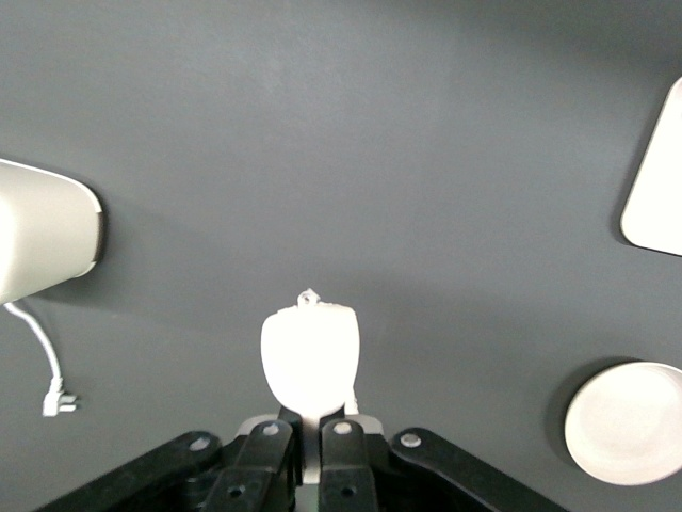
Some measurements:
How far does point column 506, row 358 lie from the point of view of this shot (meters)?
0.59 m
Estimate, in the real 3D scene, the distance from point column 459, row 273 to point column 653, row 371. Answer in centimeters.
32 cm
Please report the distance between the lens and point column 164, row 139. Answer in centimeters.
53 cm
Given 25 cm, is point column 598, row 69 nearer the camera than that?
No
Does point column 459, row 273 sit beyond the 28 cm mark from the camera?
Yes
